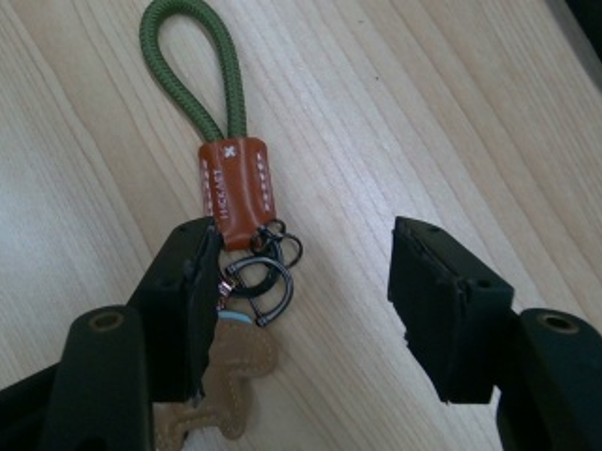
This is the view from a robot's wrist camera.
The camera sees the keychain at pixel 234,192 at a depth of 5.7 in.
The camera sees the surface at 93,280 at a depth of 6.0 in.
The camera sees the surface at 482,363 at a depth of 2.9 in.
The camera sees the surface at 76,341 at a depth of 2.4 in.
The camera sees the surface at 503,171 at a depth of 6.4 in.
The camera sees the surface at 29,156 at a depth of 6.0 in.
